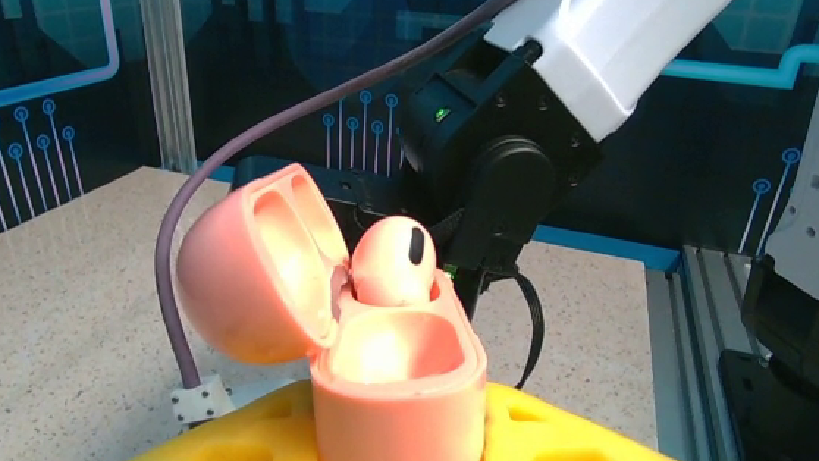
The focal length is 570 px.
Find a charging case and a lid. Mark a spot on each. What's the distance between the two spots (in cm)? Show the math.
Charging case: at (398, 447), depth ≈ 6.0 cm
Lid: at (247, 263), depth ≈ 5.8 cm
Gap across the image ≈ 2.5 cm
Depth gap = 6.0 - 5.8 = 0.2 cm
Distance = sqrt(gap across the image^2 + depth gap^2) = sqrt(2.5^2 + 0.2^2) = 2.5 cm
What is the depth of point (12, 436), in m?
0.394
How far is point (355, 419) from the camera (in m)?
0.060
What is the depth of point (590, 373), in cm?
47.5
